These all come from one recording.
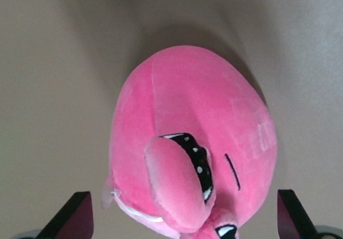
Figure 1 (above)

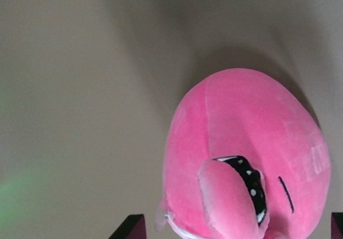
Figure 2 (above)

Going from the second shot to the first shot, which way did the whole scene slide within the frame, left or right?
left
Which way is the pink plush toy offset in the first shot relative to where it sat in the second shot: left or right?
left
